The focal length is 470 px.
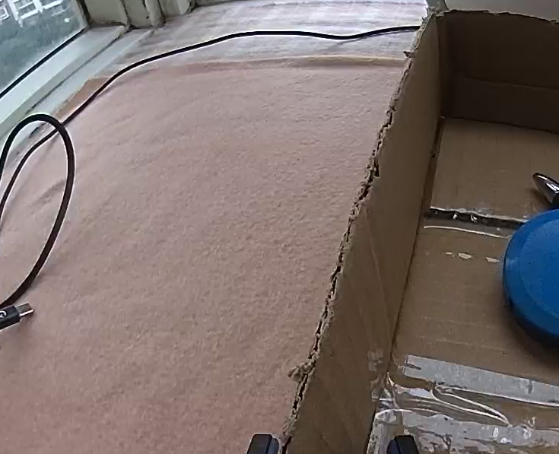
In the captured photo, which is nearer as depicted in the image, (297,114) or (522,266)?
(522,266)

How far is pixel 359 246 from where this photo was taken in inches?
4.22

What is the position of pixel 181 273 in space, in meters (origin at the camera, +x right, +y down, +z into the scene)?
(-0.042, 0.019, 0.196)

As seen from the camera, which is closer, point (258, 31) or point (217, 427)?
point (217, 427)

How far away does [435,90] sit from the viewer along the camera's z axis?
0.681ft

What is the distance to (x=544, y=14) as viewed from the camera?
0.274 meters

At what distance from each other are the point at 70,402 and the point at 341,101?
215mm

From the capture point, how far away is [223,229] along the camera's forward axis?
8.27 inches

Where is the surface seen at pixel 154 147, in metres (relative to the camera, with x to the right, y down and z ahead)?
(-0.077, -0.050, 0.278)

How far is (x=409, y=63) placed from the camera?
0.157 meters

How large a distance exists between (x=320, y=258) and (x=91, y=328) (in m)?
0.101

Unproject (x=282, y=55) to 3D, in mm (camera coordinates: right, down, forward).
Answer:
(0, -134, 345)

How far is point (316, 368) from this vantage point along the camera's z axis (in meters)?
0.082

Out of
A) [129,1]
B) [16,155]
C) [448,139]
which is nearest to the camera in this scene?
[448,139]

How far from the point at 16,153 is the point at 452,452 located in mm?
366

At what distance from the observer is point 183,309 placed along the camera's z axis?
0.181 metres

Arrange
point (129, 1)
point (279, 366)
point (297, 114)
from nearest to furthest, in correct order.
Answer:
point (279, 366), point (297, 114), point (129, 1)

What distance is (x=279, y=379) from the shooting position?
0.493 feet

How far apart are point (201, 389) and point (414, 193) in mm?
105

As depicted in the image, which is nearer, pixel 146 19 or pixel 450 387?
pixel 450 387

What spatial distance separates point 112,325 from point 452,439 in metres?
0.139

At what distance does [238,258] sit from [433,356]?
0.090 m

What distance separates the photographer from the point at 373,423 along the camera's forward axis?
0.126m
